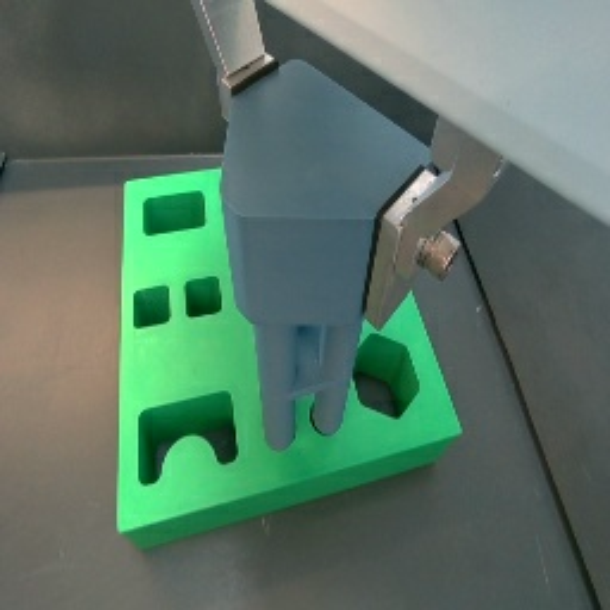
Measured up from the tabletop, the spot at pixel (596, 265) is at 7.2 centimetres.
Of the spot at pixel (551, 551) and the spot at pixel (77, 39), the spot at pixel (77, 39) is higher.
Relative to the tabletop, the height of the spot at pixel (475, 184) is 23.2 centimetres.
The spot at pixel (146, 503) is 4.9 centimetres above the tabletop.
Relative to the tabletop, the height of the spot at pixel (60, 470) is 0.0 centimetres.
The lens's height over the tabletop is 29.2 centimetres.
